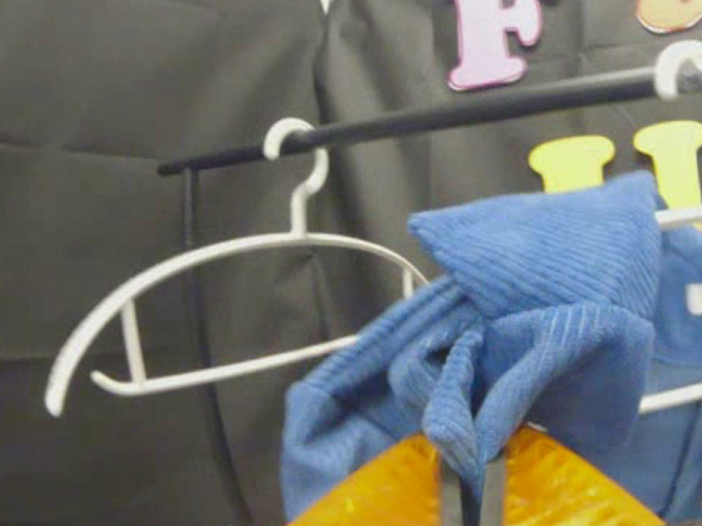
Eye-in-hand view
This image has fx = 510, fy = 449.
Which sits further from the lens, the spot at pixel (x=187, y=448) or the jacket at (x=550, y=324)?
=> I'd go with the spot at pixel (x=187, y=448).
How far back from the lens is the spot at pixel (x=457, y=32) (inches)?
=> I'd say 38.8 in.
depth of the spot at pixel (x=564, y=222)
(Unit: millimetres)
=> Approximately 149 mm.
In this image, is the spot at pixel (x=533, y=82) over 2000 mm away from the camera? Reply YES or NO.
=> NO
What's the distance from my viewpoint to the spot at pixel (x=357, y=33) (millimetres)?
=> 1135 mm from the camera.
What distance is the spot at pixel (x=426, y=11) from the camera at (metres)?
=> The spot at pixel (x=426, y=11) sits about 1.036 m away.
